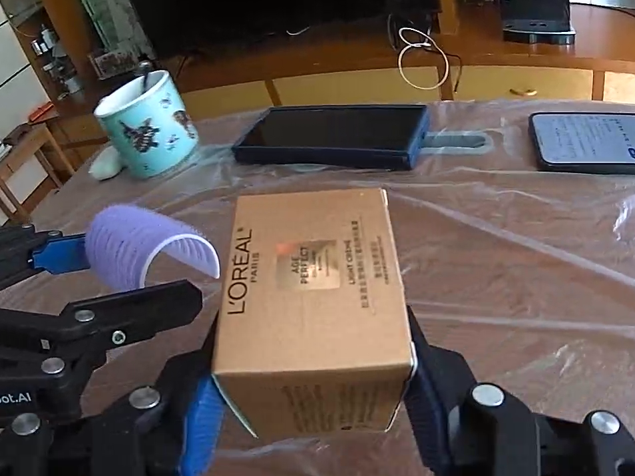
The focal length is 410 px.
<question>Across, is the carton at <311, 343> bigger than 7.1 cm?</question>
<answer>no</answer>
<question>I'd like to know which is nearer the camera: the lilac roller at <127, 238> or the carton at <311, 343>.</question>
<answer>Going with the carton.</answer>
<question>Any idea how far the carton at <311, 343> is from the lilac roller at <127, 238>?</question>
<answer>About 4.1 in.</answer>
